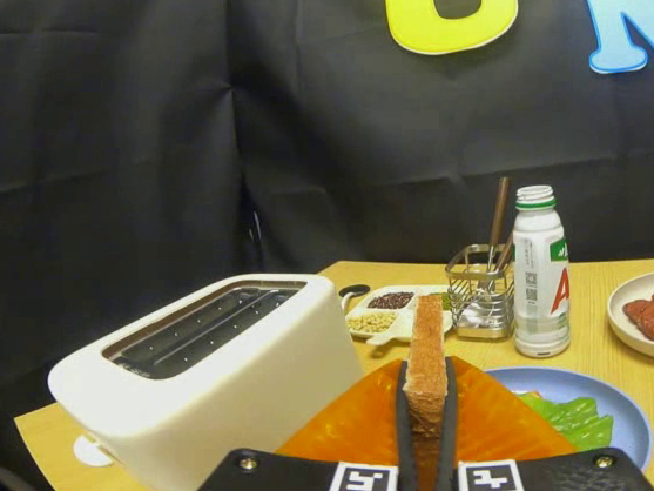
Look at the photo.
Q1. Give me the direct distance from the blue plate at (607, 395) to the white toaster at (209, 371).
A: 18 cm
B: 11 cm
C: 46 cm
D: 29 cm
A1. D: 29 cm

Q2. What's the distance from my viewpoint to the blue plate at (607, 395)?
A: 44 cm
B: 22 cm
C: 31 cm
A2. B: 22 cm

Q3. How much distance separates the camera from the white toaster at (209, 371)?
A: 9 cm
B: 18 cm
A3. B: 18 cm

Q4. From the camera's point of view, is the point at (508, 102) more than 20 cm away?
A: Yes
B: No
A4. A: Yes

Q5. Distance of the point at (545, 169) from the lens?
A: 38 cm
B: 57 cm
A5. B: 57 cm

